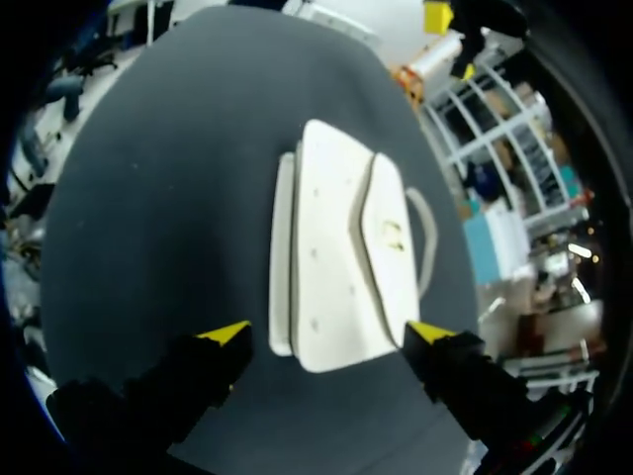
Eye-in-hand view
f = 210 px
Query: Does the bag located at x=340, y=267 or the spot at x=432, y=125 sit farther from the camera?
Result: My answer is the spot at x=432, y=125.
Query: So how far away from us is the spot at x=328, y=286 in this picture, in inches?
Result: The camera is 5.4in from the spot at x=328, y=286.
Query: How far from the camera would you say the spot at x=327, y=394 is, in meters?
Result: Roughly 0.172m.
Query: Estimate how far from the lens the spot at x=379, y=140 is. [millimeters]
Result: Somewhere near 328mm.
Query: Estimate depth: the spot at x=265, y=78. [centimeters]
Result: 24.5cm, roughly.
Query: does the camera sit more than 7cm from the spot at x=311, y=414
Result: Yes.
